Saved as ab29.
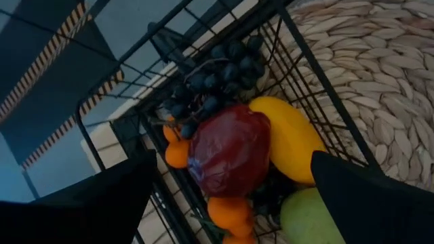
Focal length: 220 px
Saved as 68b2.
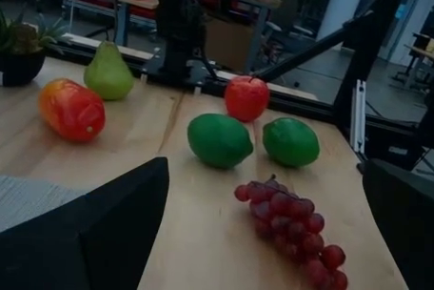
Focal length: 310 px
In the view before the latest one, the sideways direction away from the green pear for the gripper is left.
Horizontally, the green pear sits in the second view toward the left.
